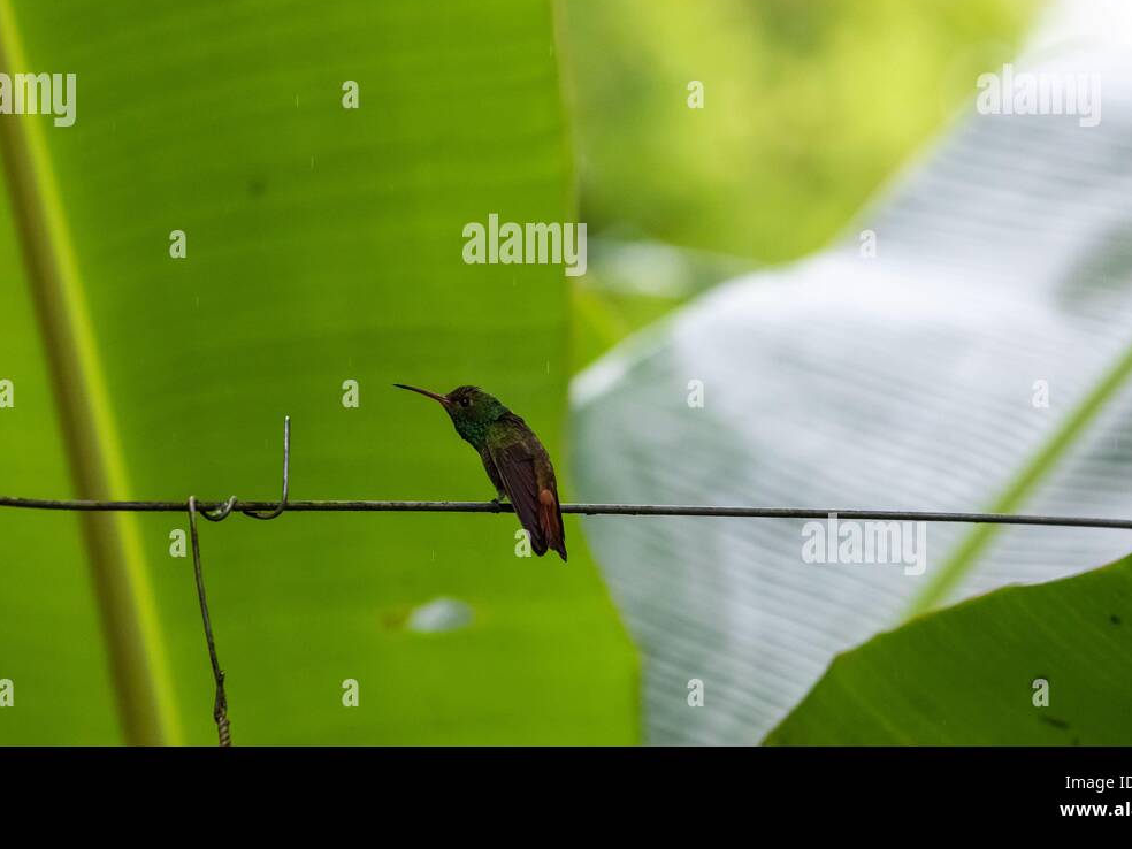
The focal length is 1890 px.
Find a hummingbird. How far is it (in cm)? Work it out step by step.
Location: (509, 461)
Edge pixels: (458, 389), (565, 560)
Span in pixels = sqrt((565 - 458)^2 + (560 - 389)^2) = 202 px
True span: about 8.0 cm
Distance from the camera = focal length * true span / span in pixels = 1890 * 8.0 / 202 = 74.9 cm
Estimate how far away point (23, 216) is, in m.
0.83
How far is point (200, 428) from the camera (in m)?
0.85
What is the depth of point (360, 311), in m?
0.84
